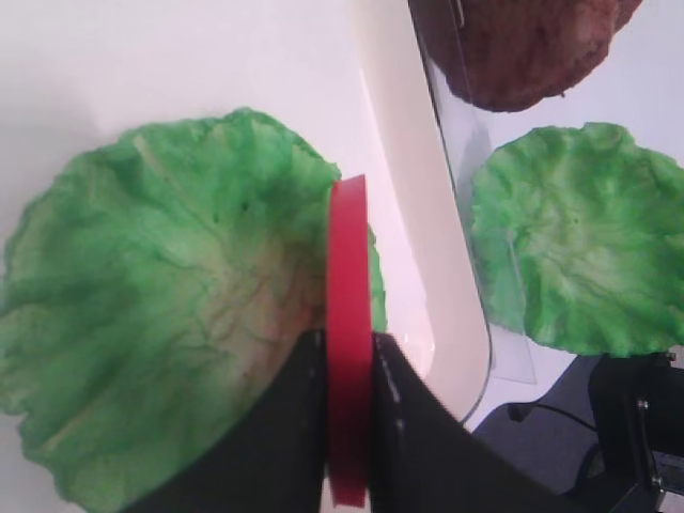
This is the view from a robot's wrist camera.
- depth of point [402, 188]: 8.9 inches
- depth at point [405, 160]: 8.7 inches
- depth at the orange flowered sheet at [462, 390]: not in view
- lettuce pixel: [161, 322]
